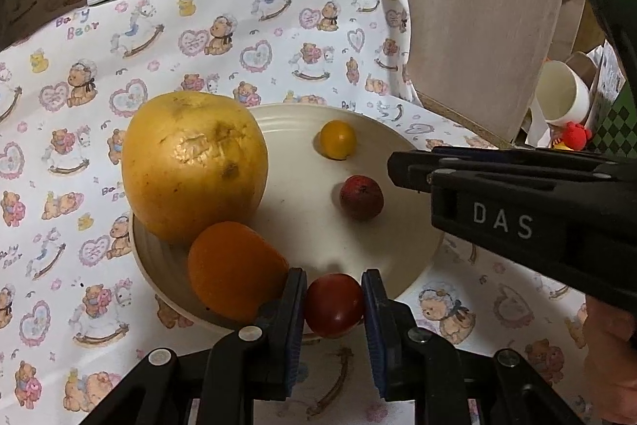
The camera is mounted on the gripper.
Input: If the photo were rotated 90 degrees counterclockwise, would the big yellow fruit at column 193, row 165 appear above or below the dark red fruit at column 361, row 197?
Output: below
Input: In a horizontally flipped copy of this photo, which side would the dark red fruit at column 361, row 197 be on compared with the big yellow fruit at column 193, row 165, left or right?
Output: left
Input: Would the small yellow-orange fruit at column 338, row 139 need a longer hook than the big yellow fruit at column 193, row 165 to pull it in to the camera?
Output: yes
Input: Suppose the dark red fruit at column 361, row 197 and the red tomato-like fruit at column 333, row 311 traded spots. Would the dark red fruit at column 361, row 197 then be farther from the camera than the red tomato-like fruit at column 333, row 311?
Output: no
